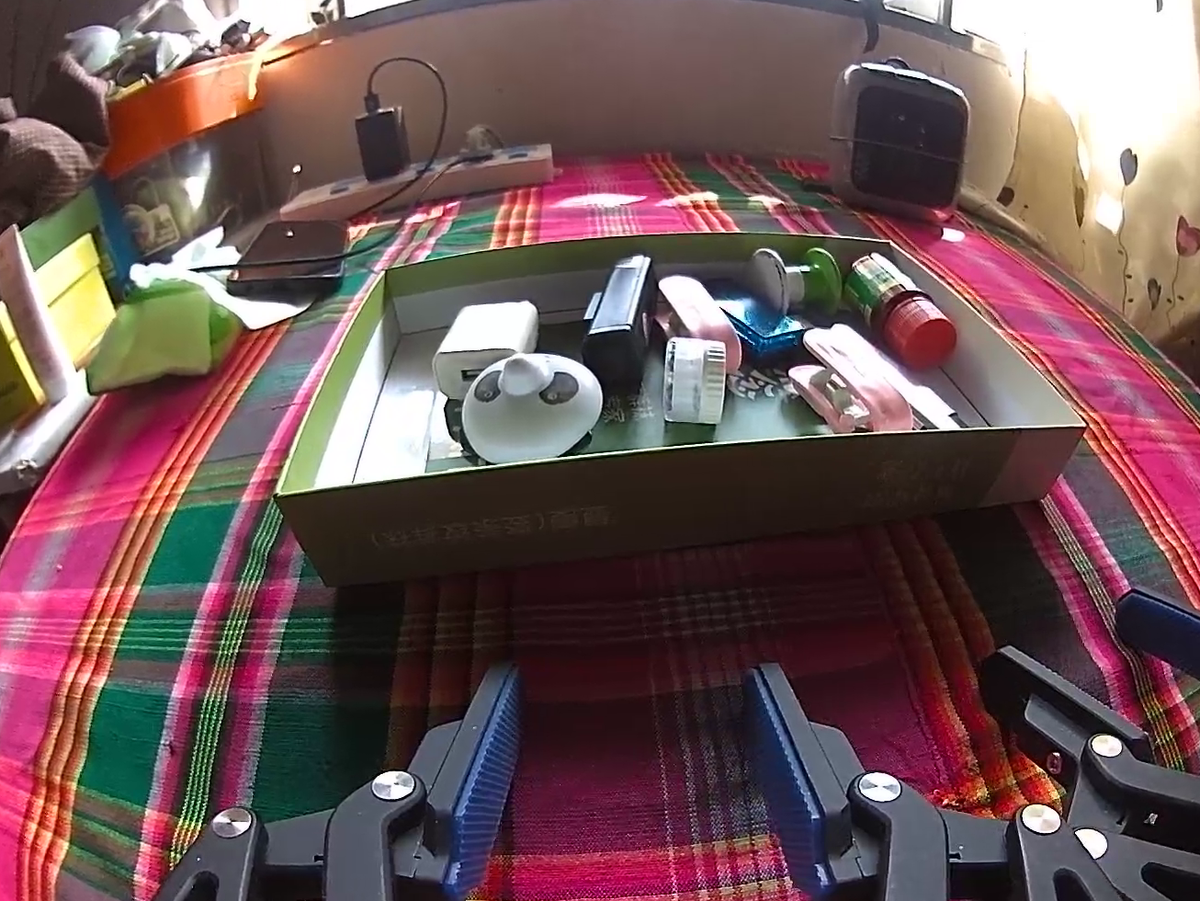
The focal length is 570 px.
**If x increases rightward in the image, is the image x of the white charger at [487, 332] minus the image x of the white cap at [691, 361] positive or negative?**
negative

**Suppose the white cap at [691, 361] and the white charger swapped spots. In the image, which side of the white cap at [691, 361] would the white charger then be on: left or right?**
right

